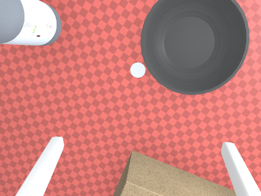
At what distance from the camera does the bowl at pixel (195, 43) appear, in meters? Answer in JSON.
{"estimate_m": 0.266}
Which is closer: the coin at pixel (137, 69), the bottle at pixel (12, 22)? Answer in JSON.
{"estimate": "bottle"}
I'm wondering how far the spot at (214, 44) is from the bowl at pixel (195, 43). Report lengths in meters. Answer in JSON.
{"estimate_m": 0.022}
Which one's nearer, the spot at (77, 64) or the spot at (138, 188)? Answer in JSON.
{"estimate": "spot at (138, 188)"}
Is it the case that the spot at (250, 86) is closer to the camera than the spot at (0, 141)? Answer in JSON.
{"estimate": true}
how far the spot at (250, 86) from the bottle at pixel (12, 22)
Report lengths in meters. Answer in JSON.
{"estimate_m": 0.259}
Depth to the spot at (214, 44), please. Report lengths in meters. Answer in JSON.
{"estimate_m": 0.264}
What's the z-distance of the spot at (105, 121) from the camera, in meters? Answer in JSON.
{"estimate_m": 0.299}
